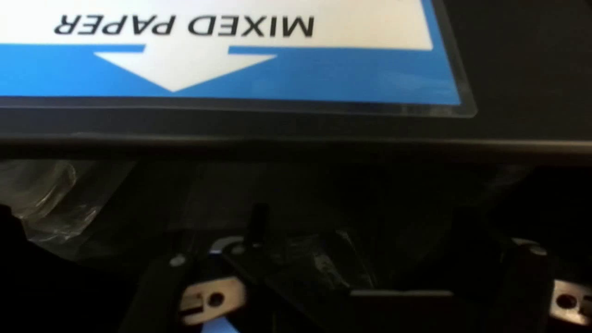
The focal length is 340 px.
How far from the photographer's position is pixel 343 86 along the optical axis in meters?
0.167

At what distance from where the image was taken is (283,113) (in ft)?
0.522

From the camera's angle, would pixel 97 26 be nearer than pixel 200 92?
No

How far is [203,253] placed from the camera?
488mm

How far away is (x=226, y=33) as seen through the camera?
0.186 meters

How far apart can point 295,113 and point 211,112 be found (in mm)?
40

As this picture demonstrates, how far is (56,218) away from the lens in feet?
0.965

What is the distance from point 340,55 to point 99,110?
12.1 centimetres

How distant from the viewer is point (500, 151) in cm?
15.6

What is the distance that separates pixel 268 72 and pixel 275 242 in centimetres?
36.5

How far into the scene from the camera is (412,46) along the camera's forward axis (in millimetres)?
182

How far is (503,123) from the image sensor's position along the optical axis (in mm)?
158

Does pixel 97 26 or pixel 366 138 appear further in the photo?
pixel 97 26

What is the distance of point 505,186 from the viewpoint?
0.218m

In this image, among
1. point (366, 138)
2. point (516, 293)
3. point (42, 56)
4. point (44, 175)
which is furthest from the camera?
point (44, 175)

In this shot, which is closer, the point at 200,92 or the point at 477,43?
the point at 200,92

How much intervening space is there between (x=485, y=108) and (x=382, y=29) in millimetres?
70

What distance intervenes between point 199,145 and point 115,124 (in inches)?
1.55

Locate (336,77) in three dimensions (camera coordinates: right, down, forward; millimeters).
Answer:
(20, -46, 170)

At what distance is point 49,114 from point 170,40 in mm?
69

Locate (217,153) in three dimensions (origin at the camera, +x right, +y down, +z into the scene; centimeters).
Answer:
(-3.8, -0.7, 15.9)

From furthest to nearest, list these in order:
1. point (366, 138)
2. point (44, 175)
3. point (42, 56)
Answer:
point (44, 175), point (42, 56), point (366, 138)

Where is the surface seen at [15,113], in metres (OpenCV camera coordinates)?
(-0.131, -0.026, 0.158)
